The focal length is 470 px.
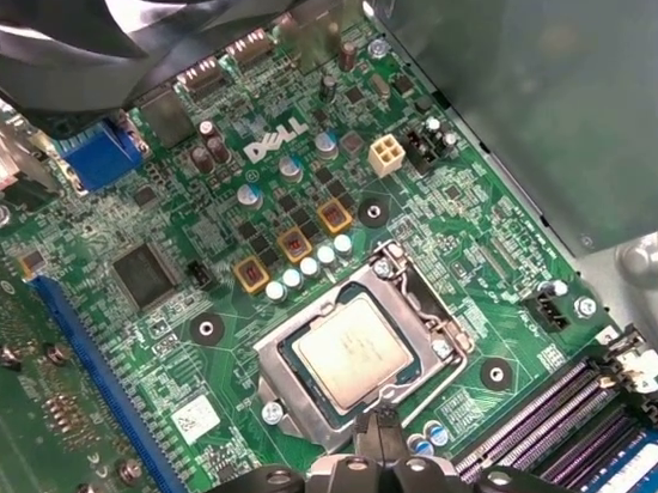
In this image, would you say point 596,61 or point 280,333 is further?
point 280,333

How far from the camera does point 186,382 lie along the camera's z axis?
16.9cm

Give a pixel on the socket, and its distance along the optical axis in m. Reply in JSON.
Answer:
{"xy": [280, 369], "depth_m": 0.165}

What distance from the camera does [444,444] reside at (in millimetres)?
166

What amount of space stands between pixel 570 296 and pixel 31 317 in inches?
7.34

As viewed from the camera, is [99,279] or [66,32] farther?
[99,279]

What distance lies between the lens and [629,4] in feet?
0.36

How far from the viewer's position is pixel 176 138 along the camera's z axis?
18.3 centimetres

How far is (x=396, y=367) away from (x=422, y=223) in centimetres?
5.6

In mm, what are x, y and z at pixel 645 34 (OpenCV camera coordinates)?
(77, -52, 110)

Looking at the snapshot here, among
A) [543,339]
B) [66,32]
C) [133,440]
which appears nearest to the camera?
[66,32]

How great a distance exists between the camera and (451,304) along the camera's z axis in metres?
0.18

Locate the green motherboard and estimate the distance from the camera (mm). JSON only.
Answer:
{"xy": [207, 267], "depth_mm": 178}

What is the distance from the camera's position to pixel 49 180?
0.18m

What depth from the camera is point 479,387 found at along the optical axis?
171 mm

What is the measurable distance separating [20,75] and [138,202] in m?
0.07

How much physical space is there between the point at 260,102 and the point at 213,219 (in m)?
0.05

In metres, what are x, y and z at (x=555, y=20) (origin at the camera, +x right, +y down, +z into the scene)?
(0.064, -0.064, 0.130)

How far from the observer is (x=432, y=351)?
0.17 meters
